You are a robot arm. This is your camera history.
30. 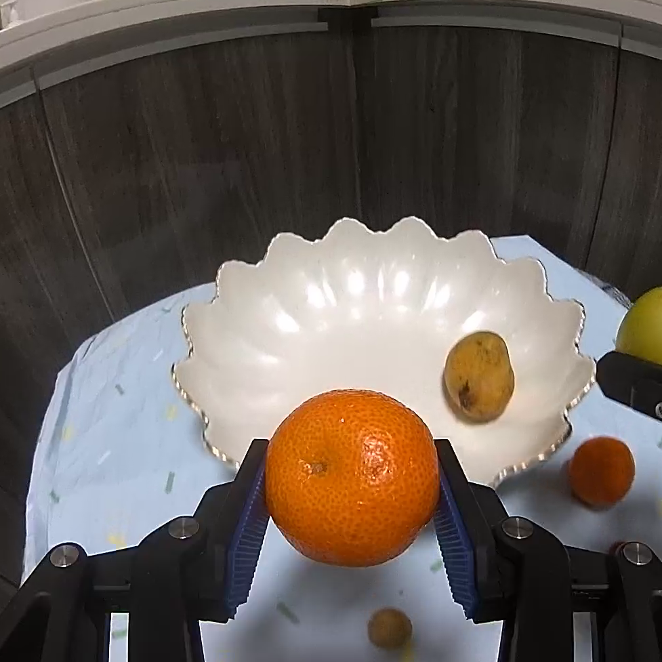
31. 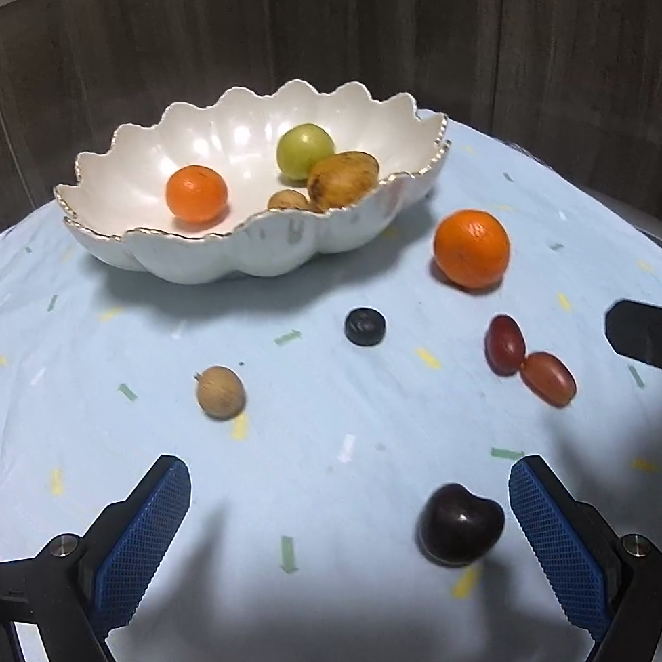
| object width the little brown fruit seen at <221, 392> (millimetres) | 22 |
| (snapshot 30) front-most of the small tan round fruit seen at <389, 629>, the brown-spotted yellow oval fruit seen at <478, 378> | small tan round fruit |
